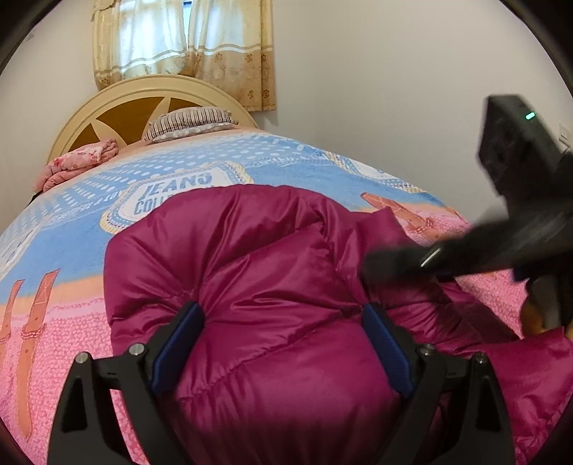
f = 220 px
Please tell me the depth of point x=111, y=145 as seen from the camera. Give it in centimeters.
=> 101.3 cm
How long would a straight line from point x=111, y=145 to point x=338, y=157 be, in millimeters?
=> 1403 mm
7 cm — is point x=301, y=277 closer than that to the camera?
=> No
